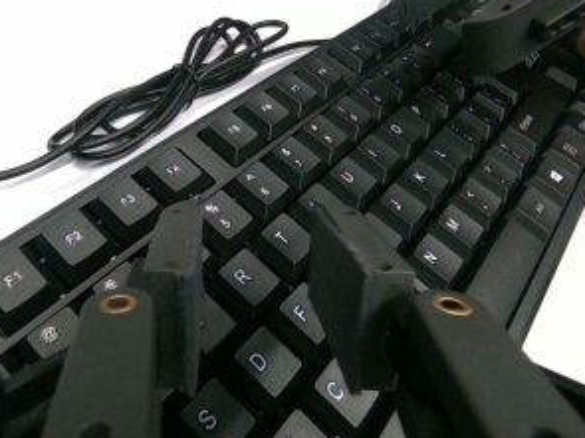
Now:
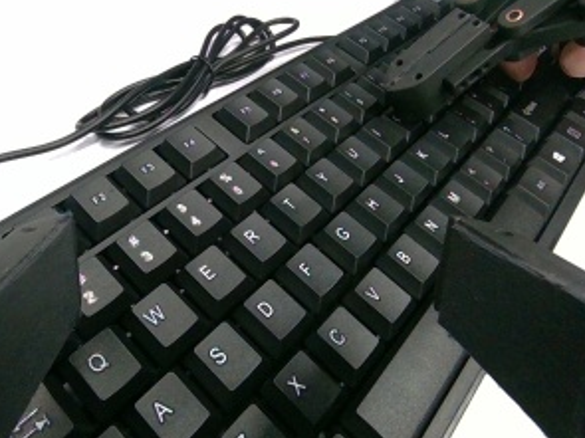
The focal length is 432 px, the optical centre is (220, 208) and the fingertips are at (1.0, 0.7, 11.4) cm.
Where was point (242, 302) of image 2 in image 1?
[233, 354]
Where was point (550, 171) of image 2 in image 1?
[548, 192]
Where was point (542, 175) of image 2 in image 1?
[540, 197]
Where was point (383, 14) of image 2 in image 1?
[375, 18]
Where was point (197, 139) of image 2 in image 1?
[181, 164]
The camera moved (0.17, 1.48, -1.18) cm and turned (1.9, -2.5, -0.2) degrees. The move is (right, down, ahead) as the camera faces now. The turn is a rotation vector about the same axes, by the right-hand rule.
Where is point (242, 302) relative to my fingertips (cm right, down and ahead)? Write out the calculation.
Same point in image 1: (233, 354)
Lens distortion: small
Without the rotation = (233, 354) rotated by (-1.9, 2.5, 0.2) degrees = (252, 371)
Shift in y = 371 − 302 = 69 px
Pixels from centre = 371 − 208 = 163 px
Depth = (focal length × move down − pixels from centre × move ahead) / shift = (432 × 1.48 − 163 × (-1.18)) / 69 = (639.36 − (-192.34)) / 69 = 831.7 / 69 = 12.1 cm
Right of the camera = (x − centre x) × depth / focal length = (242 − 220) × 12.1 / 432 = 0.6 cm
Down from the camera = (y − centre y) × depth / focal length = (302 − 208) × 12.1 / 432 = 2.6 cm
From the fingertips = (right, down, depth) − fingertips = (0.6, 2.6, 12.1) − (1.0, 0.7, 11.4) = (-0.4, 1.9, 0.7) cm
Between the fingers? no
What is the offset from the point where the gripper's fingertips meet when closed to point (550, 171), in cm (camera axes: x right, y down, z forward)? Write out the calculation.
Same point in image 1: (548, 192)
Lens distortion: small
Without the rotation = (548, 192) rotated by (-1.9, 2.5, 0.2) degrees = (579, 207)
Shift in y = 207 − 171 = 36 px
Pixels from centre = 207 − 208 = -1 px
Depth = (focal length × move down − pixels from centre × move ahead) / shift = (432 × 1.48 − (-1) × (-1.18)) / 36 = (639.36 − 1.18) / 36 = 638.18 / 36 = 17.7 cm
Right of the camera ≈ 13.7 cm
Down from the camera ≈ -1.5 cm
From the fingertips = (right, down, depth) − fingertips = (13.7, -1.5, 17.7) − (1.0, 0.7, 11.4) = (12.7, -2.2, 6.3) cm
Between the fingers? no
